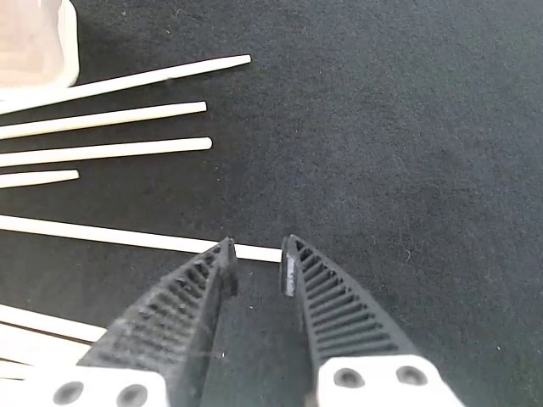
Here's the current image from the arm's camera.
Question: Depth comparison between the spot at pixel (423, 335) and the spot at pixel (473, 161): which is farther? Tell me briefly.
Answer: My answer is the spot at pixel (473, 161).

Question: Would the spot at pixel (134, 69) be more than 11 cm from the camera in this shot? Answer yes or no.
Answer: Yes

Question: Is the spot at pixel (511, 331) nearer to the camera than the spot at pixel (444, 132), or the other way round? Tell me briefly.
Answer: Going with the spot at pixel (511, 331).

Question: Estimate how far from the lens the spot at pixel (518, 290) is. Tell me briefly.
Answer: Around 19.0 cm.

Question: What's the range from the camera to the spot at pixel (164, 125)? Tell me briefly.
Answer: Close to 19.9 cm.

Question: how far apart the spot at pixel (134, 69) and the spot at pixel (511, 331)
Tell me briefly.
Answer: Around 23.1 cm, point to point.

